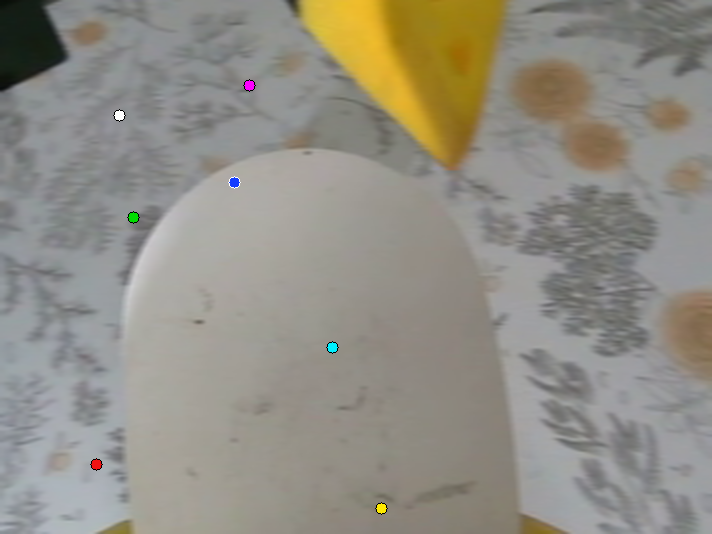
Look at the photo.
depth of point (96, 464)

roughly 31.4cm

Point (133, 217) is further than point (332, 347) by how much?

roughly 30.1cm

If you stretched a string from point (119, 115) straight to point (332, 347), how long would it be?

roughly 37.5cm

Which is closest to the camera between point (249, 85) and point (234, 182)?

point (234, 182)

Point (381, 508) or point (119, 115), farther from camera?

point (119, 115)

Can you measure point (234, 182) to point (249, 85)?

roughly 34.7cm

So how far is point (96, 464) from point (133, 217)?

roughly 12.8cm

